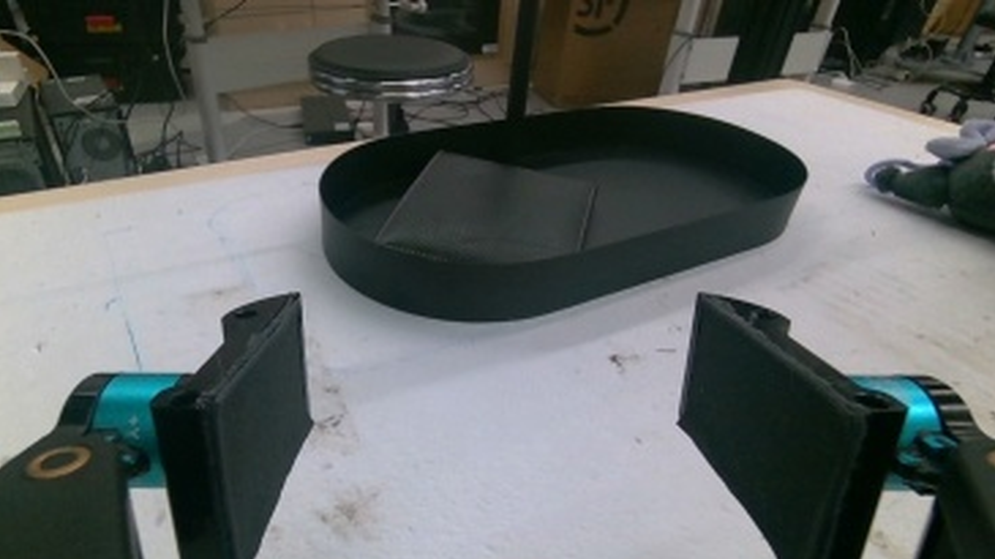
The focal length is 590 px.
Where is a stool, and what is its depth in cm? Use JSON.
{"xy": [391, 69], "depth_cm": 106.9}
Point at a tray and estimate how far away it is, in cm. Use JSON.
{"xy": [699, 184], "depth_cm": 39.7}
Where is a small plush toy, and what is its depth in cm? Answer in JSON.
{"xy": [971, 184], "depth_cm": 33.9}
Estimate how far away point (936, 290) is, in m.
0.301
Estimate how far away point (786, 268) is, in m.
0.311
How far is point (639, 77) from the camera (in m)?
2.568
